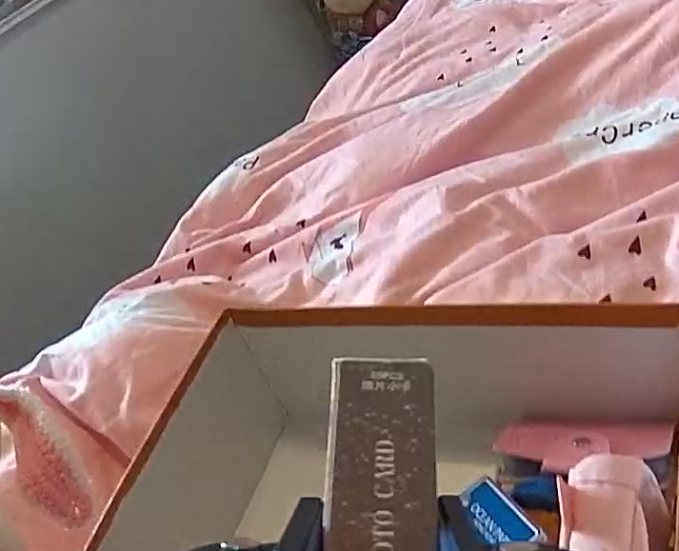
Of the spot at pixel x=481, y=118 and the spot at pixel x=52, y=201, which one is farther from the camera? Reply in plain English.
Of the spot at pixel x=52, y=201 and the spot at pixel x=481, y=118, the one with the larger depth is the spot at pixel x=52, y=201.
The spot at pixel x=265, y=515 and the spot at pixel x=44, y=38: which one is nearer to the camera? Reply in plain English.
Looking at the spot at pixel x=265, y=515 and the spot at pixel x=44, y=38, the camera sits closer to the spot at pixel x=265, y=515.
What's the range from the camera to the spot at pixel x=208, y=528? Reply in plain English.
In camera coordinates, the spot at pixel x=208, y=528 has a depth of 45.1 cm.
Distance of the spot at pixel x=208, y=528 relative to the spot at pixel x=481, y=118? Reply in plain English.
The spot at pixel x=208, y=528 lies at a distance from the spot at pixel x=481, y=118 of about 50.8 cm.
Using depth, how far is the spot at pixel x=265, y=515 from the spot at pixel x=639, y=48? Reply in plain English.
The spot at pixel x=265, y=515 and the spot at pixel x=639, y=48 are 60.3 cm apart.
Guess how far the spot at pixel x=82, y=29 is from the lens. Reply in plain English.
The range from the camera to the spot at pixel x=82, y=29 is 167.9 cm.
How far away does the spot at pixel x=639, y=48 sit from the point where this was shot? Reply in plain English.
The depth of the spot at pixel x=639, y=48 is 69.9 cm.
